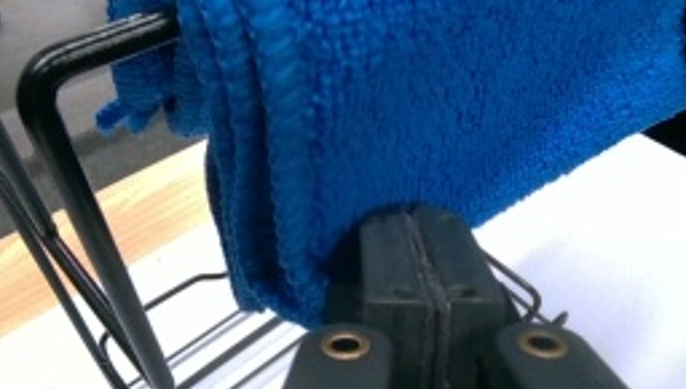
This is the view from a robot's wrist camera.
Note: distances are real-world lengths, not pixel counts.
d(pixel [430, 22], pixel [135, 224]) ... 37.0 centimeters.
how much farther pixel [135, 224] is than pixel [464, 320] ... 35.2 centimeters.
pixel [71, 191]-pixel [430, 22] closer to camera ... Pixel [71, 191].
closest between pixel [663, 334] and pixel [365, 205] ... Pixel [365, 205].
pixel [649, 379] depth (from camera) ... 33.0 centimeters.
